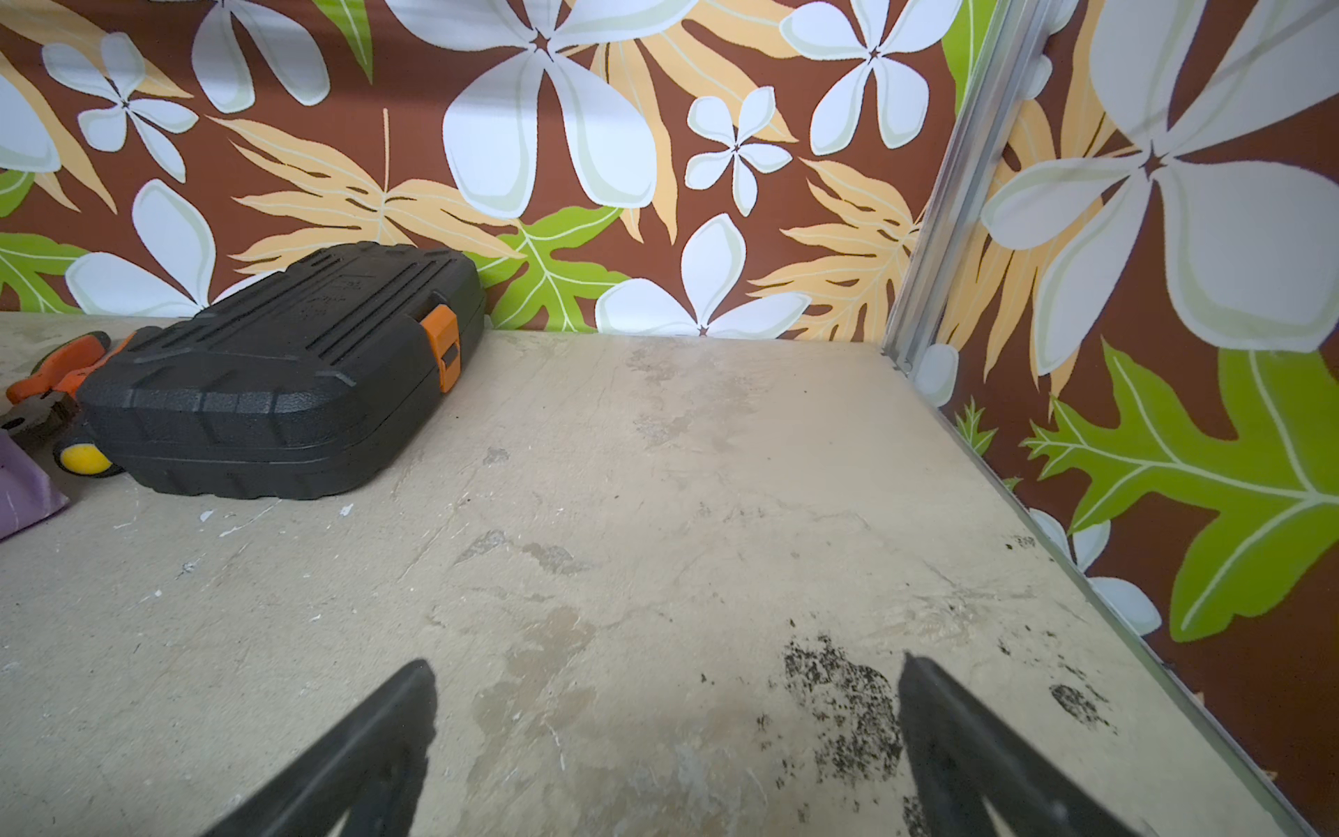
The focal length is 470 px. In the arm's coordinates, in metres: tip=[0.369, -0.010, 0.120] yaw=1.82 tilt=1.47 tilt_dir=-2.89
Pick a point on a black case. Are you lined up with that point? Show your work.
Black case: at (290, 378)
Where the gripper would land if lowered straight down: below the image
Error right in the image ≈ -0.199 m
Error up in the image ≈ 0.163 m
Image right, in the arm's axes = (cos(yaw), sin(yaw)) = (cos(1.82), sin(1.82)) = (-0.247, 0.969)
Image up, in the arm's axes = (-sin(yaw), cos(yaw)) = (-0.969, -0.247)
Move = error right × image right + error up × image up = -0.199 × (-0.247, 0.969) + 0.163 × (-0.969, -0.247) = (-0.109, -0.233) m
Target = tip + move = (0.369, -0.010) + (-0.109, -0.233) = (0.260, -0.243) m
Length of the move = √((-0.109)² + (-0.233)²) = 0.257 m
Lined up (within 0.02 m)? 0.257 ≥ 0.02, so no
